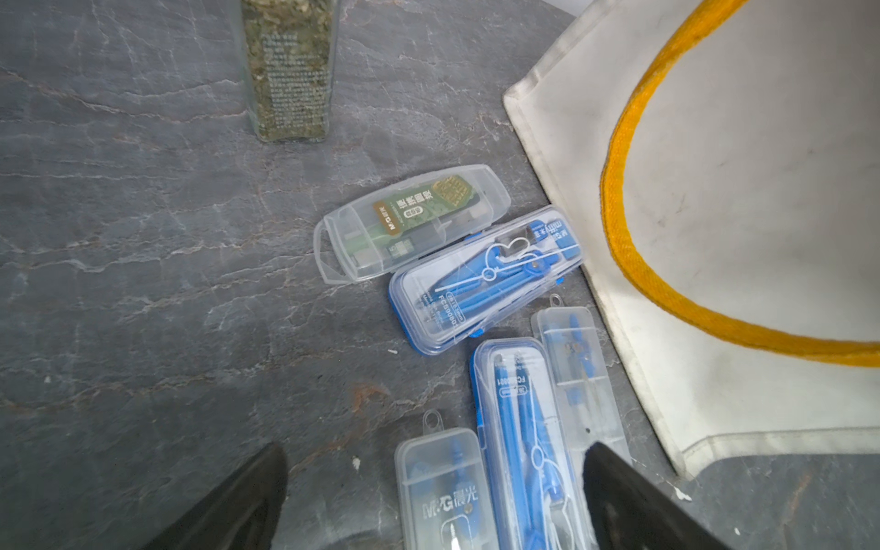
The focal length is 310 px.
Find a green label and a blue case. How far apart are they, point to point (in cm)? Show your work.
Green label: at (417, 205), depth ~ 19.0 cm
Blue case: at (472, 283), depth ~ 19.0 cm
Offset across the image ~ 5.7 cm
Depth offset = 19.0 - 19.0 = 0.0 cm
Total distance = sqrt(offset across the image**2 + depth offset**2) = sqrt(5.7**2 + 0.0**2) = 5.7 cm
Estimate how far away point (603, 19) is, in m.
0.220
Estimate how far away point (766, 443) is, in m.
0.208
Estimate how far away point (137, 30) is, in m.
0.178
